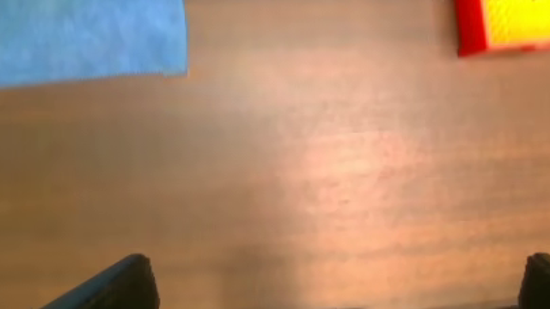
Euclidean distance, fingertips → the cloth at <87, 8>? 38.5 cm.
